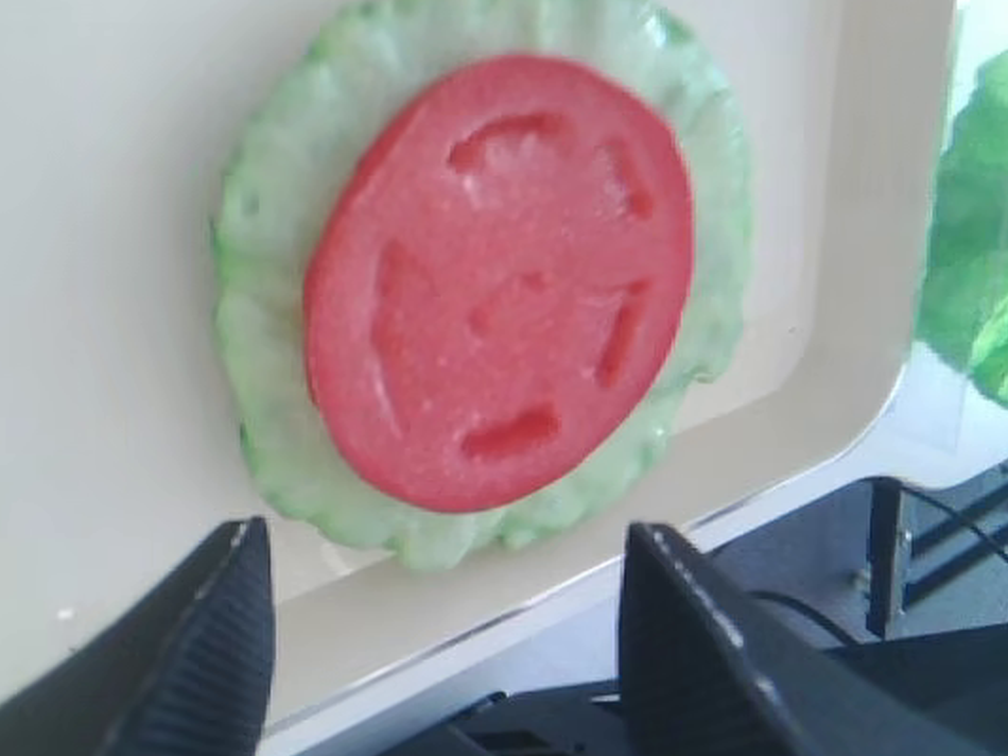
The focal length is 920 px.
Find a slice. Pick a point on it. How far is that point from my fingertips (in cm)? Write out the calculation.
Where the fingertips would meet: at (450, 560), depth ≈ 12.1 cm
Slice: at (502, 273), depth ≈ 16.6 cm
Forward = object depth - fingertip depth = 16.6 - 12.1 = 4.5 cm
Right of the fingertips ≈ 1.0 cm
Down from the fingertips ≈ -4.1 cm
Distance = sqrt(forward^2 + right^2 + down^2) = sqrt(4.5^2 + 1.0^2 + (-4.1)^2) = 6.2 cm
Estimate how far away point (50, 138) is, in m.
0.150
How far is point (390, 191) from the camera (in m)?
0.153
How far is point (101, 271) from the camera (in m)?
0.162
